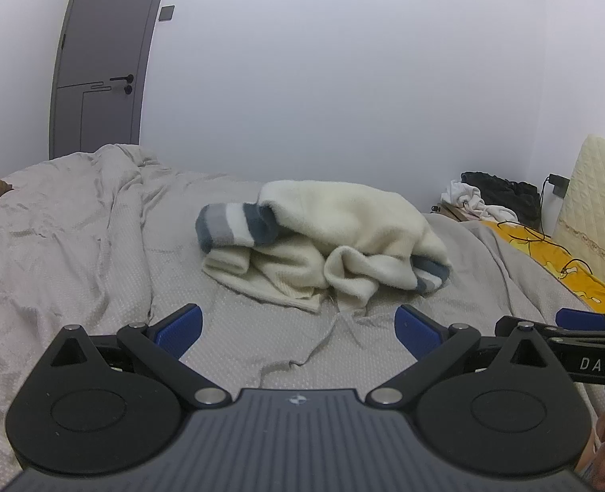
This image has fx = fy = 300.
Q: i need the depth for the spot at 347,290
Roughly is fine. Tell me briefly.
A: It's 477 mm away.
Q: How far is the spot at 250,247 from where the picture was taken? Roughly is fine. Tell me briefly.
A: Roughly 478 mm from the viewpoint.
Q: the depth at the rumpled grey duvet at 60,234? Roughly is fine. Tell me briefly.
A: Its depth is about 375 mm.
